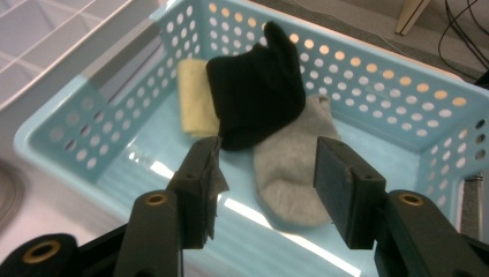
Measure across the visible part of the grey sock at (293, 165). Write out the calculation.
Real size ≈ 9.5 cm
Edges: (286, 222), (300, 115)
Size in pixels = sqrt((300 - 286)^2 + (222 - 115)^2) = 108 px
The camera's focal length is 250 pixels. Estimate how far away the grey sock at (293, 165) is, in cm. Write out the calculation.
Distance = focal length * real size / size in pixels = 250 * 9.5 / 108 = 22.0 cm
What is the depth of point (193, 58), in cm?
28.9
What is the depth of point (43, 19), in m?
0.286
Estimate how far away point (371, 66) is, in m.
0.221
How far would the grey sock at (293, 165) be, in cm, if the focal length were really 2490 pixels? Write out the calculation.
Distance = focal length * real size / size in pixels = 2490 * 9.5 / 108 = 219.0 cm
